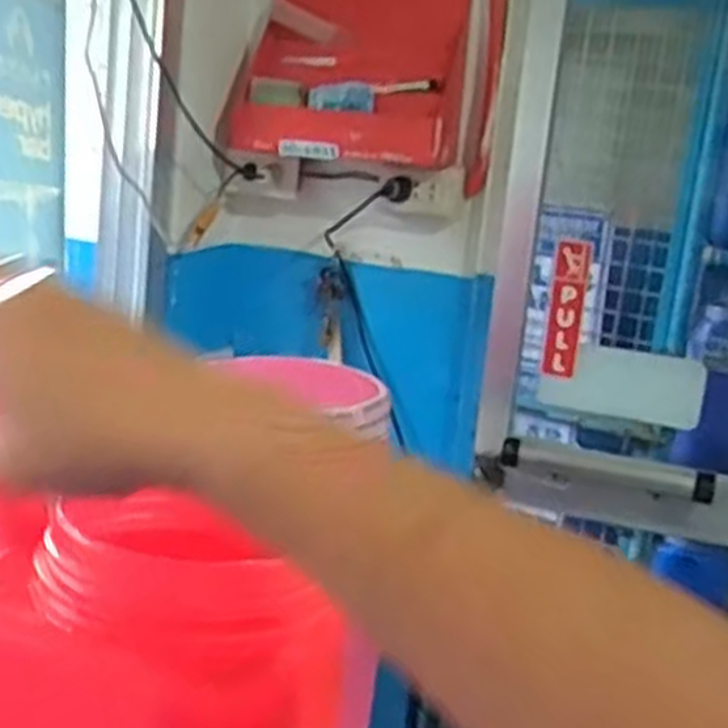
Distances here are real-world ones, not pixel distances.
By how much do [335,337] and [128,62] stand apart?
0.50 m

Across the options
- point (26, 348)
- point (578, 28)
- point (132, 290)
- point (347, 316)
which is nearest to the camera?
point (26, 348)

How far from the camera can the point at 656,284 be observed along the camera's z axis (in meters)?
2.15

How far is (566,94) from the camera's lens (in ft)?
7.29

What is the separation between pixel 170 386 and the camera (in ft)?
1.02

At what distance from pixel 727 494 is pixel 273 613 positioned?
1.12 meters

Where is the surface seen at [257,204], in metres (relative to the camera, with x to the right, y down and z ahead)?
(-0.162, -0.241, 1.556)

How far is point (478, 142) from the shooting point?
1467 mm

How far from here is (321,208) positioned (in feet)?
5.01

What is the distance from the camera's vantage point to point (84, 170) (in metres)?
1.46

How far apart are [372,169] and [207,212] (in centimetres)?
24.0

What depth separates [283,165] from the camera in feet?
4.92

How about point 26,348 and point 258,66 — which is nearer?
point 26,348

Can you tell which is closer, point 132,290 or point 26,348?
point 26,348

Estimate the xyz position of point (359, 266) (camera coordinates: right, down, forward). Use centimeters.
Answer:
(-0.7, -14.9, 157.3)

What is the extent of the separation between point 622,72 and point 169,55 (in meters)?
1.13

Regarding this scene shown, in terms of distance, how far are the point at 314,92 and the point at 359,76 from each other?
94 mm

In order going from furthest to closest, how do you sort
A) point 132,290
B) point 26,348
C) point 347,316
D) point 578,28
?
point 578,28
point 347,316
point 132,290
point 26,348

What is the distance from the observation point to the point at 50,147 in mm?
1162

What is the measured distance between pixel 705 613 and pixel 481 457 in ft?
3.97

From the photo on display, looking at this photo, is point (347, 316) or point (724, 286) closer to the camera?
point (347, 316)

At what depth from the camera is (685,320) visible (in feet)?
7.10

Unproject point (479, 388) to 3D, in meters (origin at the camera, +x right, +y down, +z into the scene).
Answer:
(0.170, 0.036, 1.513)
